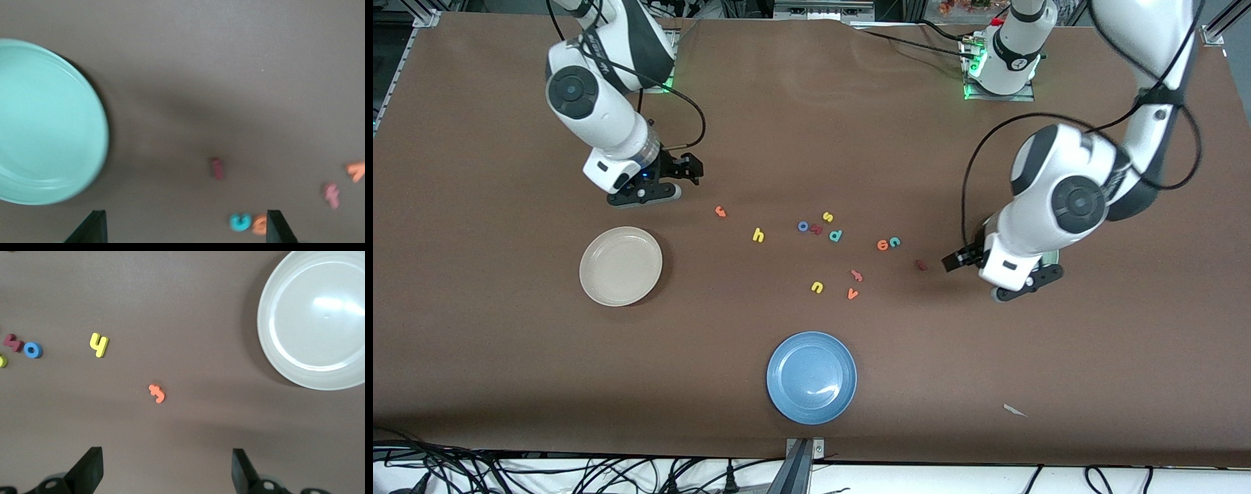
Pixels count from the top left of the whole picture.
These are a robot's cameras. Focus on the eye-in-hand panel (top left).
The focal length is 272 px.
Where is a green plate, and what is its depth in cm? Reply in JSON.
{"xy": [33, 121], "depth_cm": 33.7}
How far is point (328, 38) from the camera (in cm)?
31.6
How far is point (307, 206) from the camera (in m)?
0.366
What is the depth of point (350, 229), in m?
0.373
